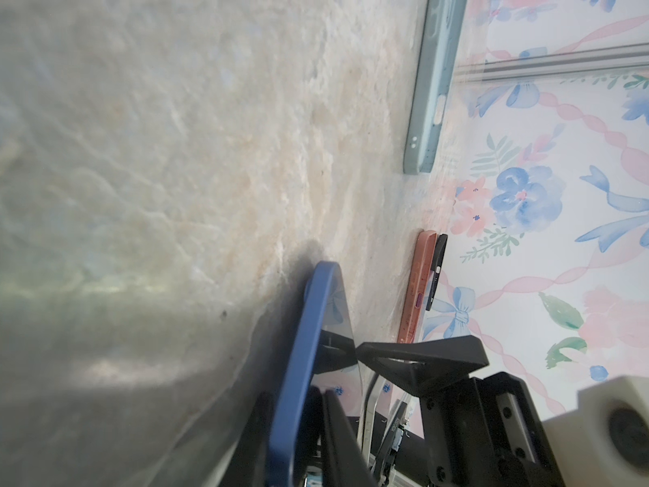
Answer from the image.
distance from camera to pixel [268, 55] in cm?
7.0 cm.

From the camera's point of view, which is nearer: pixel [223, 404] or pixel [574, 96]?
Pixel [223, 404].

Need depth of pixel [192, 269] from the camera. In cm, please.
6.0 cm.

